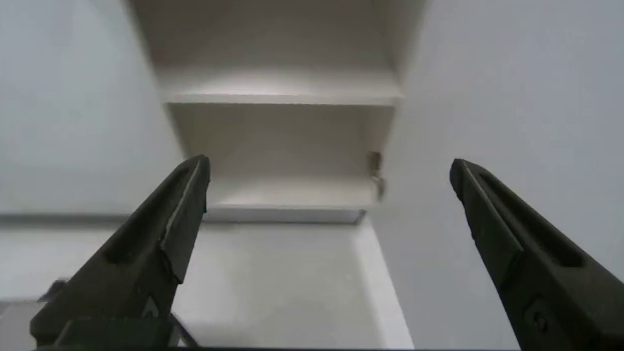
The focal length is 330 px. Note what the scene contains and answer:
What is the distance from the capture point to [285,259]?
0.77m

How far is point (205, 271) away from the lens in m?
0.75

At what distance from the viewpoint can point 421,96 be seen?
471 mm

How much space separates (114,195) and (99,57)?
1.178ft

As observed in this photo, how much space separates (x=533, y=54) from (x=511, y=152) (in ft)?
0.28

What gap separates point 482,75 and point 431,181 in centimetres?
16.8

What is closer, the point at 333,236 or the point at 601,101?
the point at 601,101

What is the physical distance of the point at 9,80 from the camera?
477 millimetres

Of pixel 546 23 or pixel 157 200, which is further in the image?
pixel 546 23

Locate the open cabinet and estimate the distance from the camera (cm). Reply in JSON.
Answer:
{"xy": [279, 91], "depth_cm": 54.3}

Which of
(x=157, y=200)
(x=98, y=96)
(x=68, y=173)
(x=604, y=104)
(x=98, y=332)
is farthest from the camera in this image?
(x=68, y=173)

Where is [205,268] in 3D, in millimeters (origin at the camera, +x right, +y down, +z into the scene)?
(-248, 216, 754)

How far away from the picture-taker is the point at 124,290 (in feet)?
0.22

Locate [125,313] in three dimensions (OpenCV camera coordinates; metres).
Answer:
(-0.038, 0.028, 0.065)

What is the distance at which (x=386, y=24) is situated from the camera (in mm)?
618

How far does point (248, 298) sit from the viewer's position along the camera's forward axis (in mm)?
714

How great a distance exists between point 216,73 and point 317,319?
0.53m

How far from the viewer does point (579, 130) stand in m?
0.24
